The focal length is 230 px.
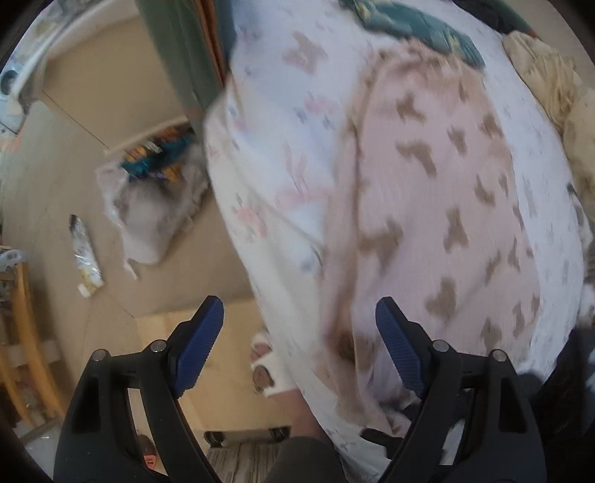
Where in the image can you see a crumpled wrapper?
(85,256)

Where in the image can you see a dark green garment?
[416,26]

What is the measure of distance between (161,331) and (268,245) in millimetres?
478

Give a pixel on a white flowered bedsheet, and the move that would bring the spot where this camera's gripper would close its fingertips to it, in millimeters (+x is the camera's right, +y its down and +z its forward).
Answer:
(275, 123), offset (-21, -136, 52)

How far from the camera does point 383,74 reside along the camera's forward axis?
21.8 centimetres

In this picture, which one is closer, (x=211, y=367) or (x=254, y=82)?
(x=254, y=82)

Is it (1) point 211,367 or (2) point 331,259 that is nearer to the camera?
(2) point 331,259

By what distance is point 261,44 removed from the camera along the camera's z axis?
0.601 feet

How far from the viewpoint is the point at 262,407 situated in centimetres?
47.7

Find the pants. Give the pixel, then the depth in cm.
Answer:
(438, 193), 20.4 cm

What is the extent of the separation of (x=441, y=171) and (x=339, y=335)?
20.1 cm

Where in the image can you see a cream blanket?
(547,74)

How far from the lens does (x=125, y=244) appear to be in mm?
545

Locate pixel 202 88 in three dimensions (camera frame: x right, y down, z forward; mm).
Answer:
(-112, -174, 207)

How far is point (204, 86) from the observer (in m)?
0.20

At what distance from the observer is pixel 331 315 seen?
0.501ft

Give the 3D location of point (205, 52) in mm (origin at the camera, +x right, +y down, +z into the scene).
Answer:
(-92, -184, 156)

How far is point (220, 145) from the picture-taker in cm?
22.0

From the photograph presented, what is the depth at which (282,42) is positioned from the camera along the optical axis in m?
0.19

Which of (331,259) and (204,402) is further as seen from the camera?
(204,402)

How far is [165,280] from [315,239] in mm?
610

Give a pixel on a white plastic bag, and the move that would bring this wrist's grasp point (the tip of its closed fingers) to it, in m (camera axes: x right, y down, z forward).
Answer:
(156, 207), offset (-0.385, -0.119, 0.399)

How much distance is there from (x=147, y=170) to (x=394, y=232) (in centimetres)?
56.1
